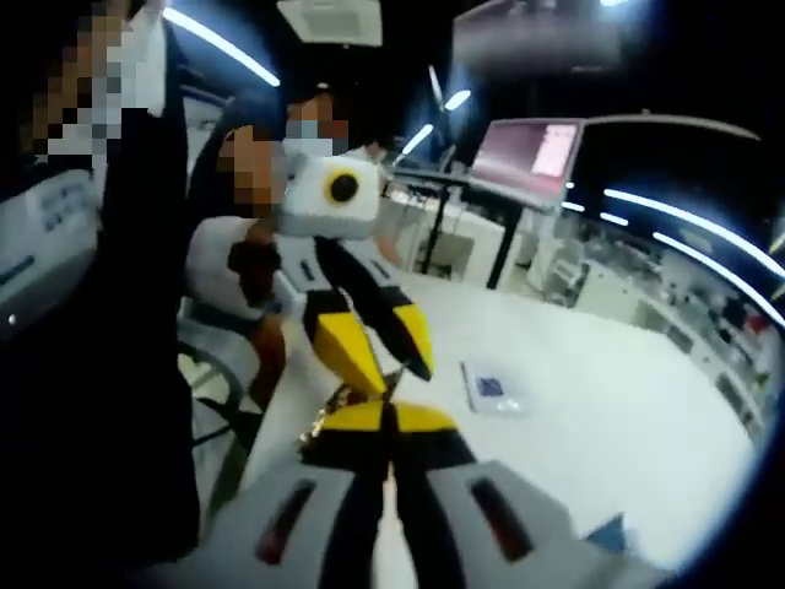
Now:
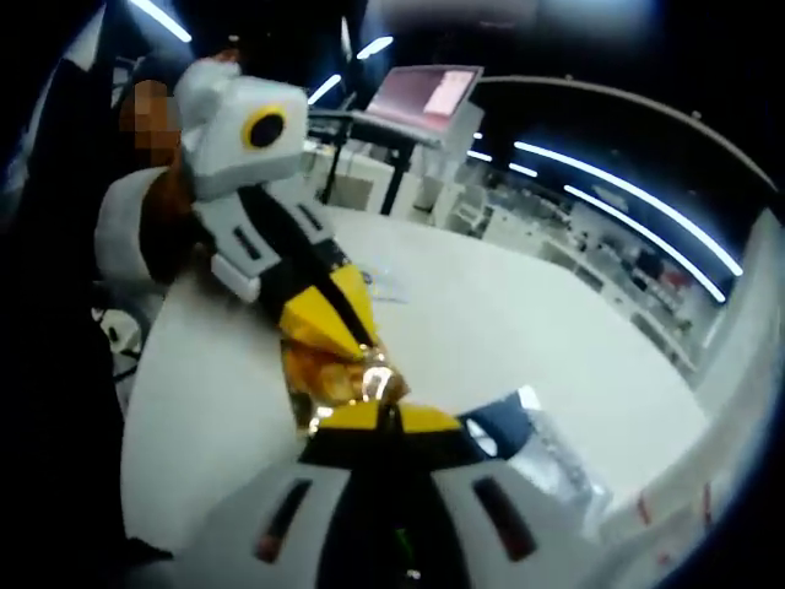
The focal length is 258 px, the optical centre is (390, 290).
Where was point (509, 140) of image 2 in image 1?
[600, 188]
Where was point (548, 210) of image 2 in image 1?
[640, 261]
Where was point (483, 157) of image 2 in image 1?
[577, 208]
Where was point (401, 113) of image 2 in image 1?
[509, 174]
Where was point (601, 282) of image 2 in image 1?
[691, 341]
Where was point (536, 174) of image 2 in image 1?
[627, 223]
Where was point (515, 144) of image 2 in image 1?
[605, 191]
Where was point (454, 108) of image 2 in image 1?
[563, 169]
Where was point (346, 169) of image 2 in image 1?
[453, 227]
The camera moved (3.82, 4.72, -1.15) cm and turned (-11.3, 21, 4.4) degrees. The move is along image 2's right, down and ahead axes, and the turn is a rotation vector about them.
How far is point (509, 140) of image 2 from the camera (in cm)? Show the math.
In image 1: (600, 188)
Lens distortion: too large to triangulate
Depth ≈ 399.0 cm
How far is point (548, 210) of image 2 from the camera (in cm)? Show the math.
In image 1: (640, 261)
Lens distortion: too large to triangulate
Depth ≈ 437.9 cm
